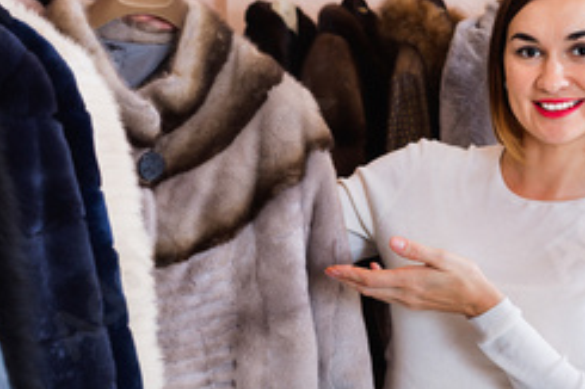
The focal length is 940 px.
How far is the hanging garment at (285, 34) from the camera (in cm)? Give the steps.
Opposite edges: (248, 5), (308, 52)
Real span ≈ 13.9 cm
Span in pixels = sqrt((308 - 248)^2 + (52 - 5)^2) = 76 px
Distance from the camera = focal length * real span / span in pixels = 940 * 13.9 / 76 = 171.9 cm
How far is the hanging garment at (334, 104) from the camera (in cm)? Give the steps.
Opposite edges: (316, 35), (365, 162)
Real span ≈ 23.1 cm
Span in pixels = sqrt((365 - 316)^2 + (162 - 35)^2) = 136 px
Distance from the camera = focal length * real span / span in pixels = 940 * 23.1 / 136 = 159.7 cm
